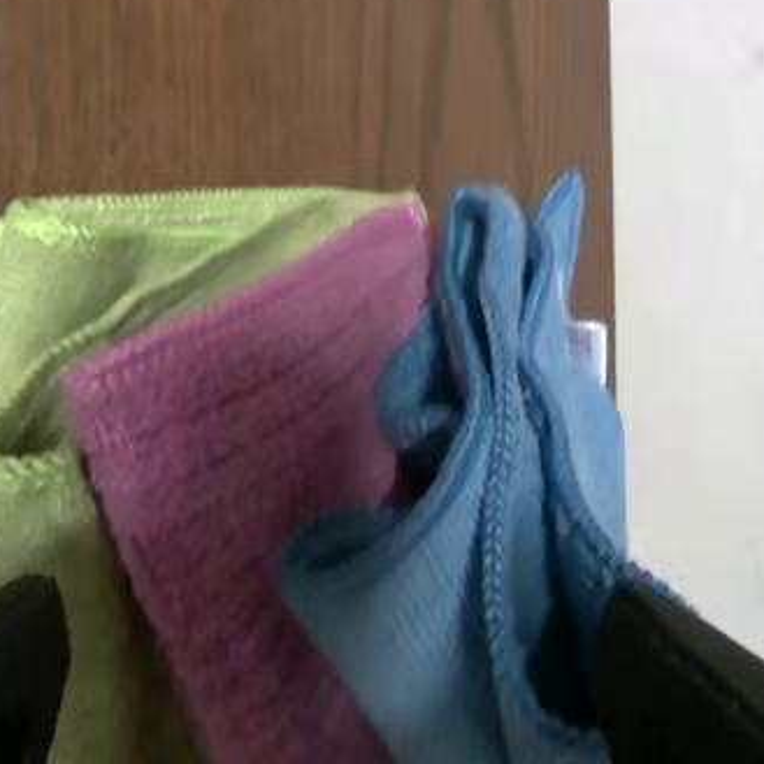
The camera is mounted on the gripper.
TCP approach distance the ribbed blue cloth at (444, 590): 27 millimetres
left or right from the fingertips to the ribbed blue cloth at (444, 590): right
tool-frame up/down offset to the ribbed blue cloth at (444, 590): 22 millimetres down
